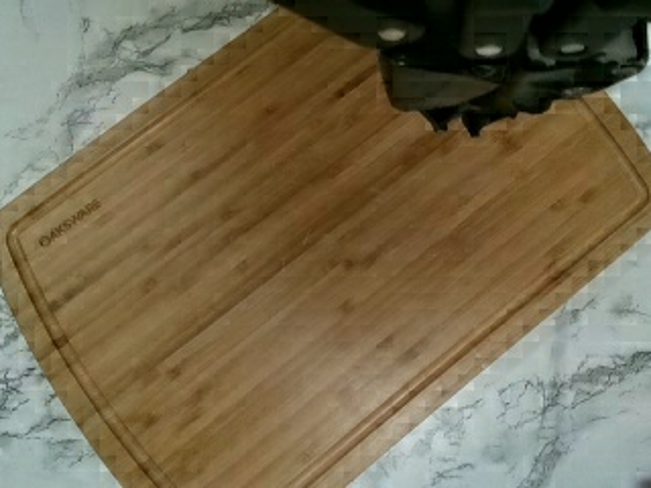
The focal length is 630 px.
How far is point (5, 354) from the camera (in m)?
0.431
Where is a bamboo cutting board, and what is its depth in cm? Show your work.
Position in the image: (310, 275)
Endpoints: (198, 66), (445, 400)
Apparent span = √((445 - 198)² + (400 - 66)²) = 415 px
Real span ≈ 29.4 cm
Depth = focal length · real span / apparent span = 630 · 29.4 / 415 = 44.6 cm
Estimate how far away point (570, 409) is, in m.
0.411
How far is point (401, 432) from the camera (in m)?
0.406
